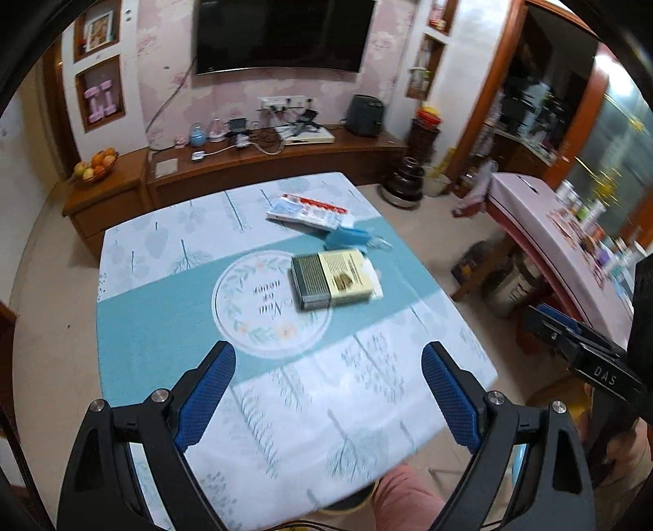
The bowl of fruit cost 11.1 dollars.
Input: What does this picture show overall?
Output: A gripper is held over a table with a blue and white patterned cover and a few small items on it, in a living room with a wall-mounted television.
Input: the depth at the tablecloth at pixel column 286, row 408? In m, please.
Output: 0.309 m.
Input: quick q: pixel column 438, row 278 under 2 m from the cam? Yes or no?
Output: Yes.
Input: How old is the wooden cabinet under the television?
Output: The photo can't tell its age
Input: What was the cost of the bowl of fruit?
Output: 11.1 dollars
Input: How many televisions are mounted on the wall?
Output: One television
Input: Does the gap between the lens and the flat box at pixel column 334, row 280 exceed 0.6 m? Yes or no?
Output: No.
